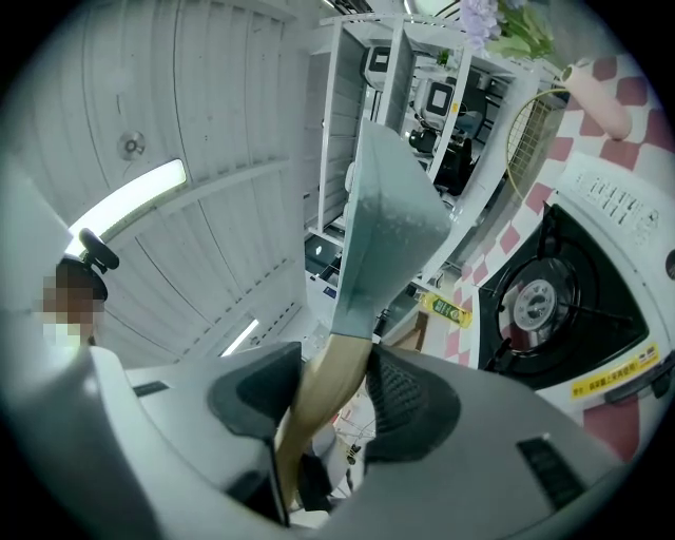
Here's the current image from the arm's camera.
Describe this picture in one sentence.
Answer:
A gripper holds a spatula-like tool with a pale blue-green head and a tan handle, beside a portable stove on a red and white checkered surface, with white shelves and a panelled ceiling in the background.
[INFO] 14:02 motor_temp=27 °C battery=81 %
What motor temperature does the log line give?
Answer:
The log line gives a motor temperature of 27 °C.
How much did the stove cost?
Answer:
The photo can't tell me what the stove cost.
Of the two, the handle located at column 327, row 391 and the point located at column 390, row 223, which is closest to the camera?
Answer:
The point located at column 390, row 223 is the nearer one.
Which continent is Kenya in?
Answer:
Kenya is in Africa.
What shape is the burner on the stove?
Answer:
The burner is round.
